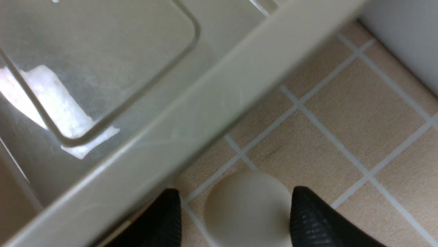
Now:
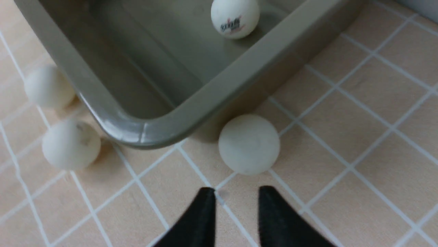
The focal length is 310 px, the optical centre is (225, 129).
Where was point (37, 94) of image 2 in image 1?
out of view
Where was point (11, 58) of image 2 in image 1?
out of view
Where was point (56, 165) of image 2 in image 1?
out of view
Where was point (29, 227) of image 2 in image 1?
out of view
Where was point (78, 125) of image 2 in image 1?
out of view
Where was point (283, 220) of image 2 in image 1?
on the gripper
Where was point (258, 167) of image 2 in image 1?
out of view
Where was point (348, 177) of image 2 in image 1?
out of view
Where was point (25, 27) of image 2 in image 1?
out of view
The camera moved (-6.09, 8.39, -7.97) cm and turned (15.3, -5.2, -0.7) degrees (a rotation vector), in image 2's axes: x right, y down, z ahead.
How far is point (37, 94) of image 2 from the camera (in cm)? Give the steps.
Match in image 1: out of view, so can't triangulate
Depth by eye ≈ 25.6 cm
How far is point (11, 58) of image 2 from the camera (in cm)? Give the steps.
Match in image 1: out of view, so can't triangulate
Depth by eye ≈ 32.9 cm
